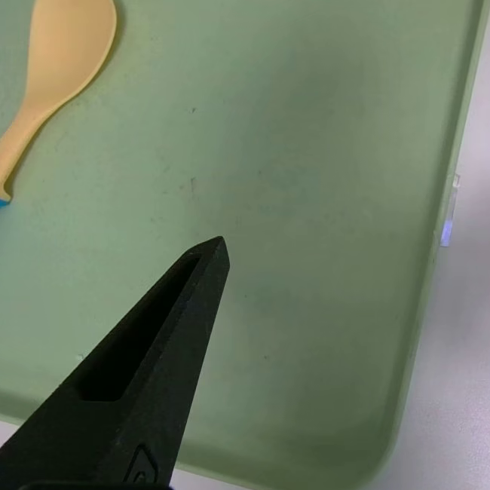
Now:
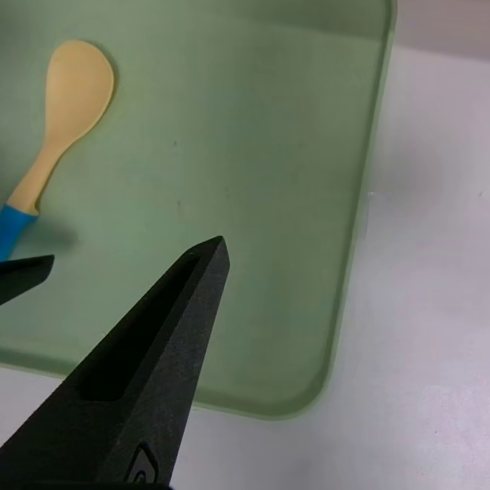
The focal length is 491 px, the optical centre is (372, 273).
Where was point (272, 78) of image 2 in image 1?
[328, 24]
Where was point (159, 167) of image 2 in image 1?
[171, 140]
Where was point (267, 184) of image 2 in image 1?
[317, 164]
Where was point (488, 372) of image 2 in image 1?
out of view
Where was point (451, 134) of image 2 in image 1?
out of view
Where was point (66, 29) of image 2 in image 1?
out of view
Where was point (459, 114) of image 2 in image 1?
out of view
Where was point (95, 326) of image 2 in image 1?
[72, 353]
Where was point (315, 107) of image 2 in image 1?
[386, 62]
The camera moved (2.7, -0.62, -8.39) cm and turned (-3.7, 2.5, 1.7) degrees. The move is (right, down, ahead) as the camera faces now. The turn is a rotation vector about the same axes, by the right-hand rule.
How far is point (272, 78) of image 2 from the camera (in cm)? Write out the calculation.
In image 1: (328, 24)
Lens distortion: small
Without the rotation = (328, 24) rotated by (3.7, -2.5, -1.7) degrees = (296, -17)
Disparity in y = -17 - 78 = -95 px
Pixels from centre = -17 - 273 = -290 px
Depth = (focal length · move down - pixels from centre · move ahead) / disparity = (491 · (-0.62) - (-290) · (-8.39)) / (-95) = (-304.42 - 2433.1) / (-95) = -2737.52 / (-95) = 28.8 cm
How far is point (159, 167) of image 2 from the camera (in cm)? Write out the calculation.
In image 1: (171, 140)
Lens distortion: small
Without the rotation = (171, 140) rotated by (3.7, -2.5, -1.7) degrees = (137, 109)
Disparity in y = 109 - 167 = -58 px
Pixels from centre = 109 - 273 = -164 px
Depth = (focal length · move down - pixels from centre · move ahead) / disparity = (491 · (-0.62) - (-164) · (-8.39)) / (-58) = (-304.42 - 1375.96) / (-58) = -1680.38 / (-58) = 29.0 cm
